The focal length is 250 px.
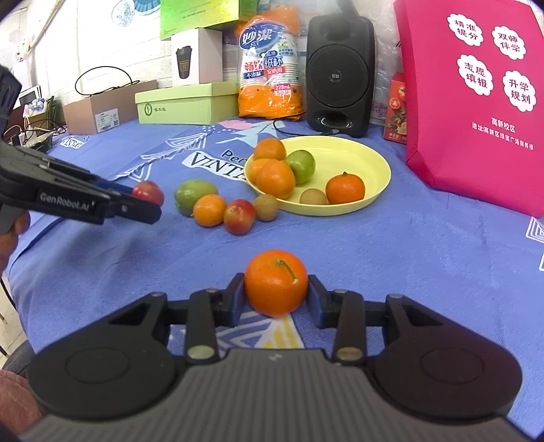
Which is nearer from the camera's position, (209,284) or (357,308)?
(357,308)

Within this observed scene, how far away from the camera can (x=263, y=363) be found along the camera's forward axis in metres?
0.053

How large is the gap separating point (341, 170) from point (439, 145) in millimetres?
139

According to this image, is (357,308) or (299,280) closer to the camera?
(357,308)

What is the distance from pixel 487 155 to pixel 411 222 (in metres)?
0.172

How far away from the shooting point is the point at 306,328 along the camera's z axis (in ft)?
0.478

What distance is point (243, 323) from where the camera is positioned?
0.149m

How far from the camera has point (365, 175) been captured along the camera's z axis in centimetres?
31.2

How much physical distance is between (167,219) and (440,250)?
0.276 m

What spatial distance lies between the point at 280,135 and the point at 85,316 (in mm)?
395

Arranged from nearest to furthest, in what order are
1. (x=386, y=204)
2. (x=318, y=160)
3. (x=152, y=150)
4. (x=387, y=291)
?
1. (x=387, y=291)
2. (x=386, y=204)
3. (x=318, y=160)
4. (x=152, y=150)

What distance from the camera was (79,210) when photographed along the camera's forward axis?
12.1 centimetres

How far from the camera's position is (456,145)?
0.257 metres

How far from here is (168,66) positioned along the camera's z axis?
65.6 centimetres

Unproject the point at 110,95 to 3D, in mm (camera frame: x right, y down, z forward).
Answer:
(-480, -360, 565)

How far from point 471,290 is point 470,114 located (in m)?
0.246

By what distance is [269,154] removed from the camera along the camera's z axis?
0.313 meters

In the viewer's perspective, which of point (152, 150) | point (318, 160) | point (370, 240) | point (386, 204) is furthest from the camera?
point (152, 150)

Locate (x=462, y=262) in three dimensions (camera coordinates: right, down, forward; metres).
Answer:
(0.177, 0.042, 0.187)

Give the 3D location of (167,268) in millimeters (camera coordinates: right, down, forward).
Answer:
(-88, 41, 193)

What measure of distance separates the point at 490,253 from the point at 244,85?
535 mm

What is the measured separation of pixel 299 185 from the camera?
0.297 m

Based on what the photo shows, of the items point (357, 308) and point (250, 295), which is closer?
point (357, 308)
